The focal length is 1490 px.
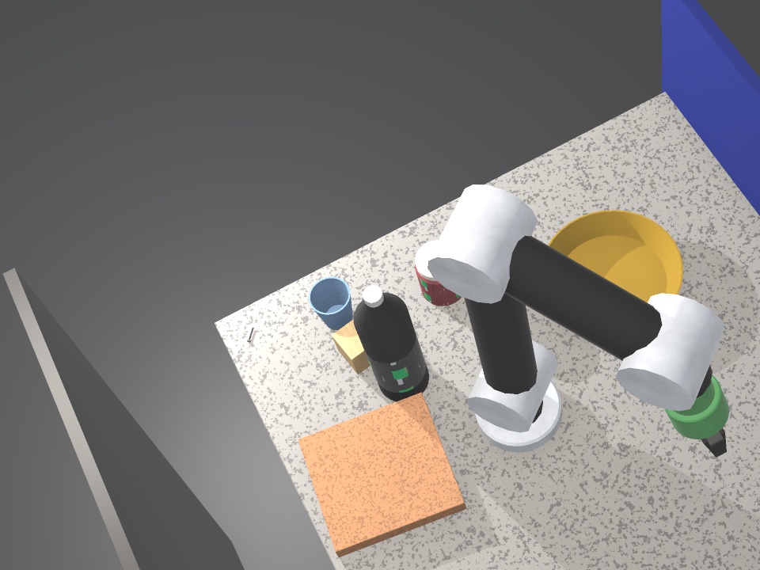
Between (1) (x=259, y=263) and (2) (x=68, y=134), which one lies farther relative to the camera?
(2) (x=68, y=134)

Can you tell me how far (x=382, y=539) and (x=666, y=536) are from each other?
17.75 inches

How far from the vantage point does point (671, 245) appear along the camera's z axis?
2.531 metres

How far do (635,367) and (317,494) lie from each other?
0.698m

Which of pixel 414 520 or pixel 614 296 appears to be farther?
pixel 414 520

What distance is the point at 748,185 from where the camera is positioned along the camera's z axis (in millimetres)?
2552

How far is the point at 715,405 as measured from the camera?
2.069m

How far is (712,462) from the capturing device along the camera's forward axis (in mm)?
2380

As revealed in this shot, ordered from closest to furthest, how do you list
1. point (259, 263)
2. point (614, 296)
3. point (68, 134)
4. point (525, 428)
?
point (614, 296), point (525, 428), point (259, 263), point (68, 134)

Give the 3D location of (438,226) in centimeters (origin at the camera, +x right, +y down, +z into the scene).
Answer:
(10.6, -10.6, 267.2)

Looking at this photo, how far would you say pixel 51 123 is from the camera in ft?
13.495

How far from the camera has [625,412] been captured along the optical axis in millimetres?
2445

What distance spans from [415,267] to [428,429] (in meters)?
0.282

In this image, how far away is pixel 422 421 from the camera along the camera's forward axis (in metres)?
2.466

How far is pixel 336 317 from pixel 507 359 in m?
0.442

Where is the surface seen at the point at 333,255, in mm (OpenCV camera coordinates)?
(-117, -75, 3761)

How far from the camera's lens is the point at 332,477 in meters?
2.445

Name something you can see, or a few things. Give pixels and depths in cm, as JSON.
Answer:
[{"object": "bottle", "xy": [390, 344], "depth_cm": 233.1}, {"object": "box", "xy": [381, 475], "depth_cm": 243.3}]
